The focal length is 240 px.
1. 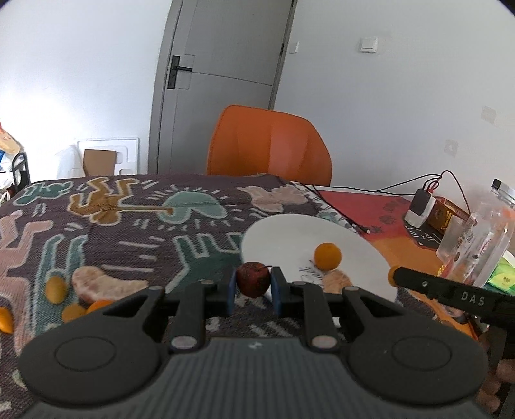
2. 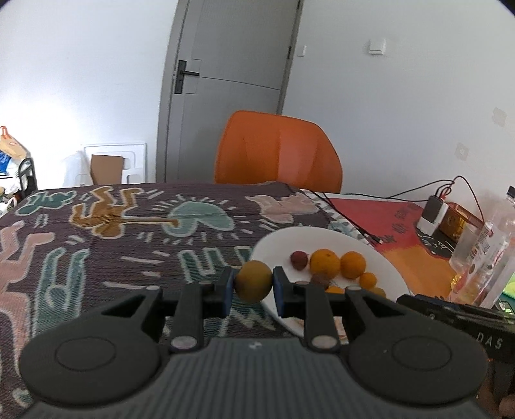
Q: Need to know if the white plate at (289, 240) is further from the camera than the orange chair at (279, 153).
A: No
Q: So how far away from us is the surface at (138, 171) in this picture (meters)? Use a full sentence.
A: From the lens, the surface at (138, 171) is about 1.505 m away.
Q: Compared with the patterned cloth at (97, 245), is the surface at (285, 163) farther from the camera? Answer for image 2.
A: Yes
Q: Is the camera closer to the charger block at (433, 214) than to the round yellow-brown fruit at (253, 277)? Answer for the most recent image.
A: No
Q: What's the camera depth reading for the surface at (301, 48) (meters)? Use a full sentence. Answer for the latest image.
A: The z-distance from the camera to the surface at (301, 48) is 1.384 m.
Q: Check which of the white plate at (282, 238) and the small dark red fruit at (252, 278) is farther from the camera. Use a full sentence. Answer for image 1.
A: Of the white plate at (282, 238) and the small dark red fruit at (252, 278), the more distant from the viewpoint is the white plate.
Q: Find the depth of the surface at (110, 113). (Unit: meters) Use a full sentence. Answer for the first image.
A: The distance from the camera to the surface at (110, 113) comes out to 1.279 m.
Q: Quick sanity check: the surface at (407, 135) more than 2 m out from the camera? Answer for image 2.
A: No
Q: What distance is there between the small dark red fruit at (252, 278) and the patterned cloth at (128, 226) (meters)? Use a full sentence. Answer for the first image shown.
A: The estimated distance from the patterned cloth at (128, 226) to the small dark red fruit at (252, 278) is 0.259 m.
